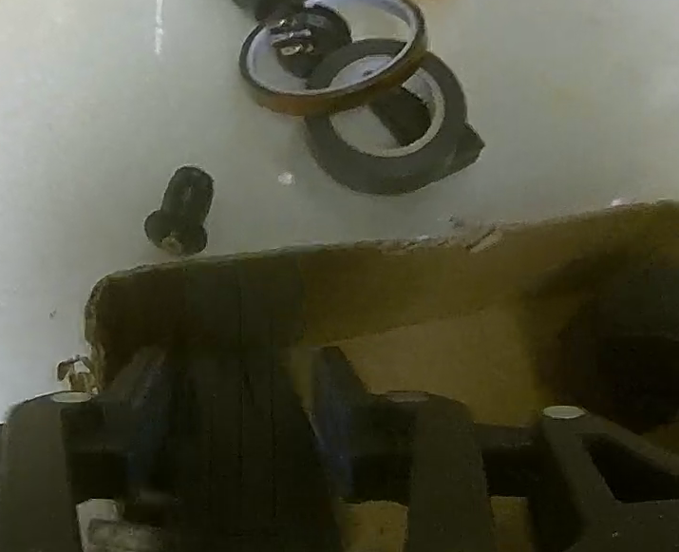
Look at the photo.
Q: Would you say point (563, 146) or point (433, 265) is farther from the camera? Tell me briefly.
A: Point (563, 146) is farther.
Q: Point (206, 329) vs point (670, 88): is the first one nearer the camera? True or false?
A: True.
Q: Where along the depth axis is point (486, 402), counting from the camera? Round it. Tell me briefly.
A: The camera is 11in from point (486, 402).
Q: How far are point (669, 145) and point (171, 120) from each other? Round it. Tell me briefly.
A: Estimated: 12in.
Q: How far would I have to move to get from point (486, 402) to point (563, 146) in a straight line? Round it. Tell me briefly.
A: Estimated: 7in.
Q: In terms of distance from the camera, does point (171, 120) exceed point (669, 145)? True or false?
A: False.
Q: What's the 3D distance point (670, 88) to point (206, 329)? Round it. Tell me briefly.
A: They're about 15in apart.
